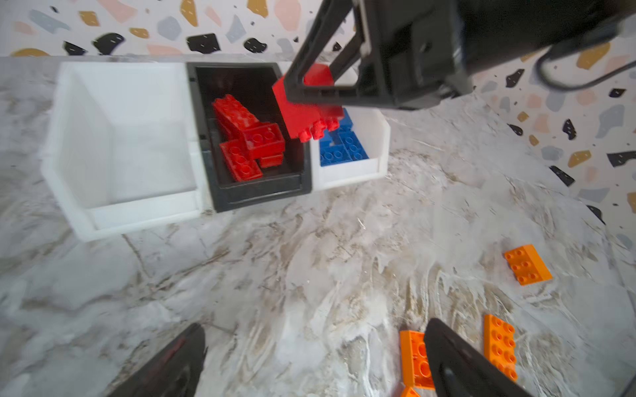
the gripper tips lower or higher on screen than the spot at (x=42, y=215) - lower
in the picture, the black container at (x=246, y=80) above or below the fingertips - above
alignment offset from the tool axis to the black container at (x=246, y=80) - 9 cm left and 10 cm up
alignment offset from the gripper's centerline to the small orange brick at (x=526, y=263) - 31 cm right and 12 cm down
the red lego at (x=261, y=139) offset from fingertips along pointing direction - 24 cm
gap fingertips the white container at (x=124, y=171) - 31 cm
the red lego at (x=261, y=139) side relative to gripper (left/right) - left
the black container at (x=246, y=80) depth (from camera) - 32 cm
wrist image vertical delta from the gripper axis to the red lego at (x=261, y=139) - 3 cm up
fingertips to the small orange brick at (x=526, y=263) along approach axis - 18 cm
